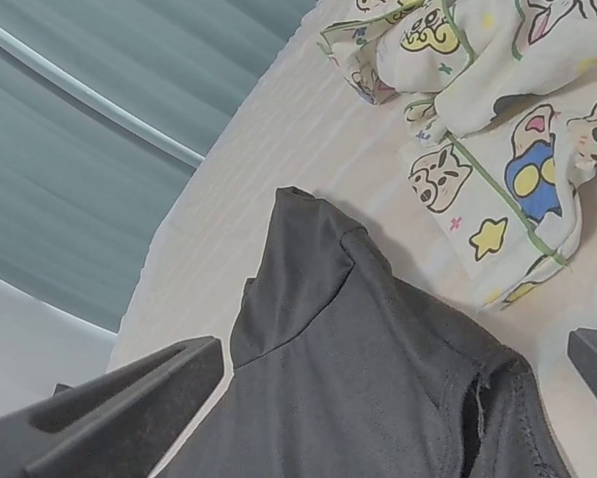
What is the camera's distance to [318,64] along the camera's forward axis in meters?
0.599

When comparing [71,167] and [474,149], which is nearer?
[474,149]

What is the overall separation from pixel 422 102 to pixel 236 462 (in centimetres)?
29.8

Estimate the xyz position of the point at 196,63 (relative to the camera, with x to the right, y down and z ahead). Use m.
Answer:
(-0.428, -0.667, 1.404)

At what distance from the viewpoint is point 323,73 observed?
1.795 feet

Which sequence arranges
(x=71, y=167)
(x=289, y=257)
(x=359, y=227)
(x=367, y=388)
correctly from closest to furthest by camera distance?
(x=367, y=388) → (x=359, y=227) → (x=289, y=257) → (x=71, y=167)

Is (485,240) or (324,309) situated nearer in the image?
(485,240)

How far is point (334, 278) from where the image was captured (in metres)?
0.260

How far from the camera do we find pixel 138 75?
142.7cm

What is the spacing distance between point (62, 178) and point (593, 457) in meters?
2.085

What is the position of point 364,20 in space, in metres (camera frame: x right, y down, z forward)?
(0.040, -0.145, 0.225)

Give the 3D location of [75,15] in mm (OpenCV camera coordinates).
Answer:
(-921, -803, 1251)

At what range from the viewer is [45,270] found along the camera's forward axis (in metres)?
2.111

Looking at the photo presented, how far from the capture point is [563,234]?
0.117 m

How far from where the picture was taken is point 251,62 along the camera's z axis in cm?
140.3

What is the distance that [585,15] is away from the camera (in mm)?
96

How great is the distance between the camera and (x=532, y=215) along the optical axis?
0.137m

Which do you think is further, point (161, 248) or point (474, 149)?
point (161, 248)

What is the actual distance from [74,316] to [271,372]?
8.469 ft

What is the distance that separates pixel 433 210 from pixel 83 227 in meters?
2.105

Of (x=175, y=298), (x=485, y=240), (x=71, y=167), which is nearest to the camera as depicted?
(x=485, y=240)

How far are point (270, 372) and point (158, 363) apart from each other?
0.212m

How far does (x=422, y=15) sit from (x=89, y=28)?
62.50 inches
